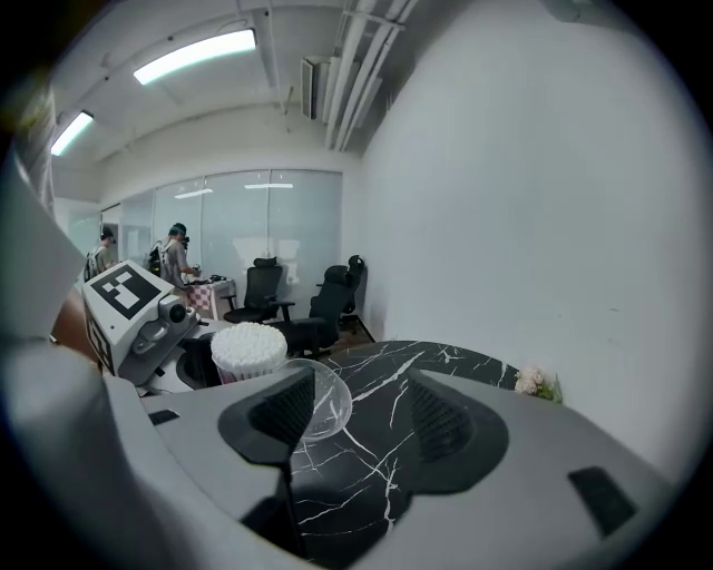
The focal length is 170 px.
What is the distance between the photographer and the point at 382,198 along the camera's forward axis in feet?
5.393

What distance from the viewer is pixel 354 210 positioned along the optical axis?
254.6 centimetres

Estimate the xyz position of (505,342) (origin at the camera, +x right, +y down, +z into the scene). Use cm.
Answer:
(53.8, 20.1, 50.6)

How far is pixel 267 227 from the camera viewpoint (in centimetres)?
228.5

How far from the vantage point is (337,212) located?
2.519m

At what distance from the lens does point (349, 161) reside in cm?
238.4

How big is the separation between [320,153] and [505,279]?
3.010 m

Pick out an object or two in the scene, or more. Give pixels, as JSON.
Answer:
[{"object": "clear lid", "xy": [324, 402]}]

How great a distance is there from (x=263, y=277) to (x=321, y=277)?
2.850 feet

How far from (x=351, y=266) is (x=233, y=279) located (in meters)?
1.866

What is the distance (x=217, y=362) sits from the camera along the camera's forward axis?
0.083m

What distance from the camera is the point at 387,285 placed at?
5.296ft

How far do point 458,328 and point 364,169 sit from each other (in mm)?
2555

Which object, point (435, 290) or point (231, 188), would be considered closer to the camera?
point (435, 290)

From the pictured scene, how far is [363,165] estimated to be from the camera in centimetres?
229.6

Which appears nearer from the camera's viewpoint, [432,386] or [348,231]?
[432,386]

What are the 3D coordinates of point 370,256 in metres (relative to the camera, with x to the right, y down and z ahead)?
(0.108, -0.403, 2.081)

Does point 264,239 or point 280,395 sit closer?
point 280,395
